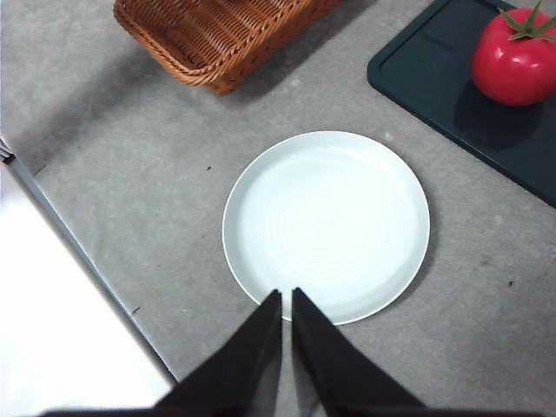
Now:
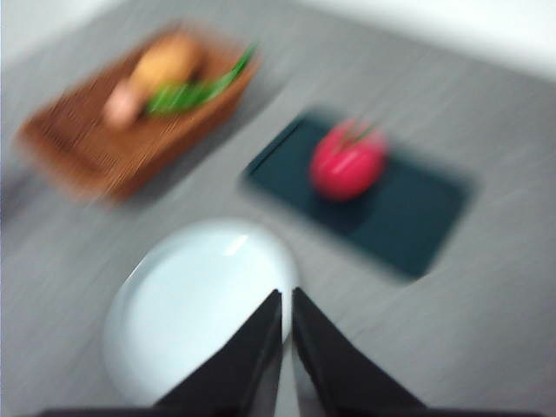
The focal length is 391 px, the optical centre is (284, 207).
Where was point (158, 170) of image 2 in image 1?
[267, 57]
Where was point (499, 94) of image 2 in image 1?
out of view
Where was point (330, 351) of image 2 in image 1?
on the gripper
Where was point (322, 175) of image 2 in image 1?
[485, 73]
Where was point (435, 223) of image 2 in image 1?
out of view
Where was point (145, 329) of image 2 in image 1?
[251, 242]
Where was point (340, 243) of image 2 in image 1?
[494, 167]
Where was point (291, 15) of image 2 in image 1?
out of view
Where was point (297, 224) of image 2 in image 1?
[436, 137]
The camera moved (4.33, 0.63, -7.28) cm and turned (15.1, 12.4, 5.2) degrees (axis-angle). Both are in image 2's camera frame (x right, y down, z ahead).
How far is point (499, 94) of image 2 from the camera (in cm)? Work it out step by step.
Match in image 1: out of view, so can't triangulate
Depth ≈ 60.1 cm
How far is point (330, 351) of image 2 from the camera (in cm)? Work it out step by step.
Match in image 1: it moves with the camera, so can't triangulate
Depth ≈ 8.4 cm
